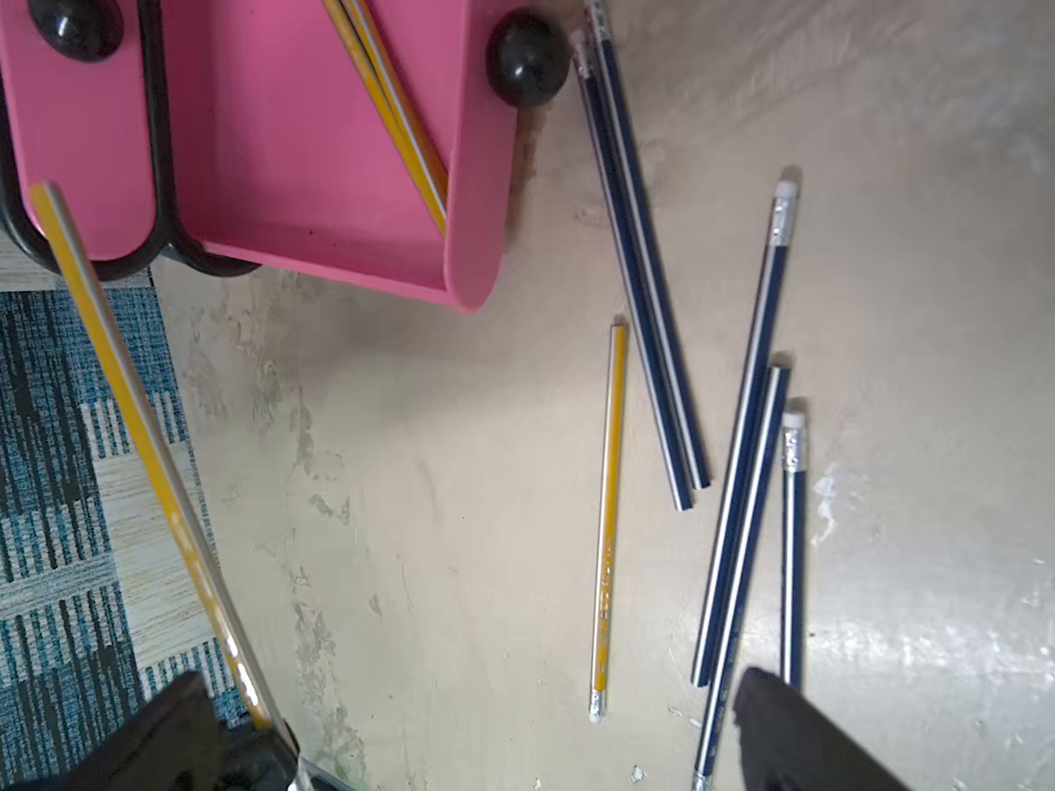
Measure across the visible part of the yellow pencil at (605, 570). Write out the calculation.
True size ~ 19.7 cm
Edge pixels: (597, 722), (620, 317)
Apparent size = sqrt((620 - 597)**2 + (722 - 317)**2) = 406 px
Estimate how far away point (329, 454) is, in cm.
45.0
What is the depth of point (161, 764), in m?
0.081
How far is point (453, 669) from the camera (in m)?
0.374
